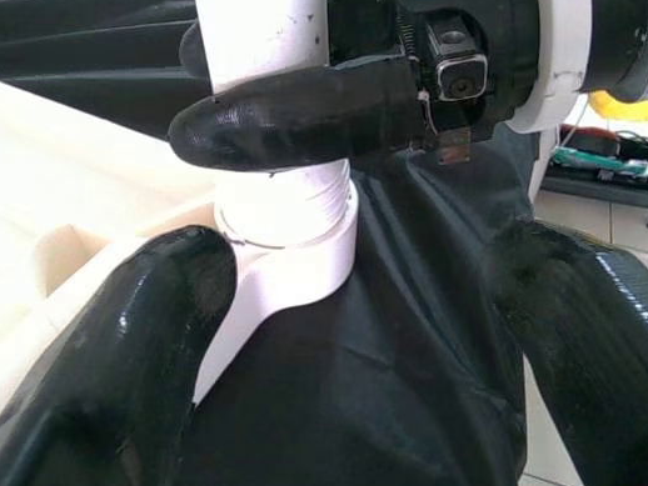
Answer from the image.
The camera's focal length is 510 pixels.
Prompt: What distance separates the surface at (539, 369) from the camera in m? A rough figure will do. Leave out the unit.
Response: 0.08

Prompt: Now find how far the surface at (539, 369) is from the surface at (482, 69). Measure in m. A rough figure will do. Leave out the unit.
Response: 0.07

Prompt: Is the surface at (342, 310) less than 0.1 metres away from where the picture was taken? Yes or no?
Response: no

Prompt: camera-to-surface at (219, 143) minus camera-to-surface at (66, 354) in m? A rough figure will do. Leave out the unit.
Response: 0.07

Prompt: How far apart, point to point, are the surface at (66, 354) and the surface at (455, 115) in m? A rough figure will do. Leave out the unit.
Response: 0.11

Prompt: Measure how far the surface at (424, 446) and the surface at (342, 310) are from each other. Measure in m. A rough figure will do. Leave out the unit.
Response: 0.07

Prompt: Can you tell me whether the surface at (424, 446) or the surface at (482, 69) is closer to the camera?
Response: surface at (482, 69)

